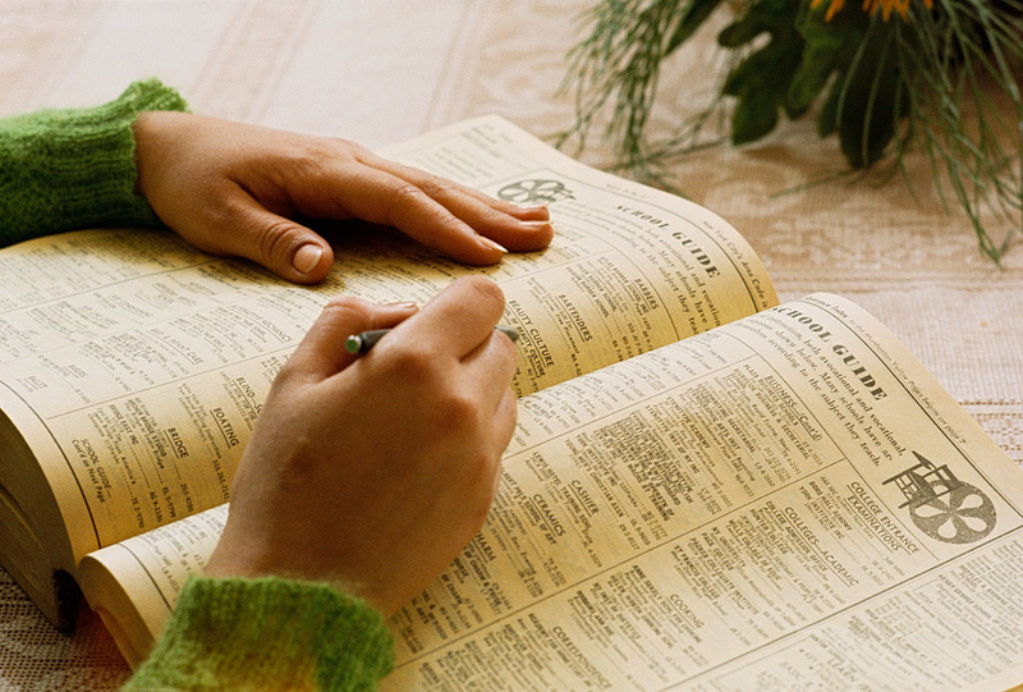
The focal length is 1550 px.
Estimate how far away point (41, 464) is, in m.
0.536
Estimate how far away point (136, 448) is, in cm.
55.0
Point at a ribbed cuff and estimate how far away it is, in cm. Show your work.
Location: (269, 638)
Endpoints: (159, 641), (391, 638)
Size in the image = sqrt((391 - 159)^2 + (641 - 638)^2) = 232 px
True size: about 7.1 cm
Distance from the camera = focal length * true size / size in the image = 1550 * 7.1 / 232 = 47.4 cm
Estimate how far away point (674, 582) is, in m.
0.531
